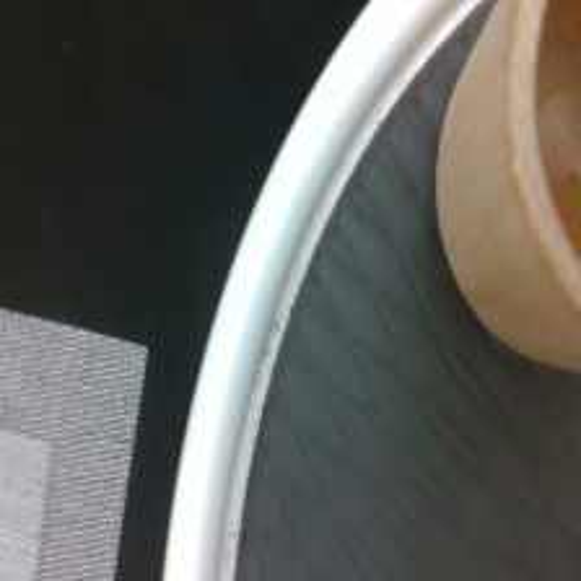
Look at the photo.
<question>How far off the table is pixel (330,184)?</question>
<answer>approximately 178 mm</answer>
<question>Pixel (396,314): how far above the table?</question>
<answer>approximately 172 mm</answer>
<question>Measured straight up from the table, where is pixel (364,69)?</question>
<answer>approximately 181 mm</answer>
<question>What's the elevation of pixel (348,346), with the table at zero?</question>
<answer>approximately 173 mm</answer>
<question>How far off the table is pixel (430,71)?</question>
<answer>approximately 175 mm</answer>
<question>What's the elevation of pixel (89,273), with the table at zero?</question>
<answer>approximately 0 mm</answer>
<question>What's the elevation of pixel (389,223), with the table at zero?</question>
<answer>approximately 173 mm</answer>
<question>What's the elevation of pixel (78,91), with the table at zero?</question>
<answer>approximately 0 mm</answer>
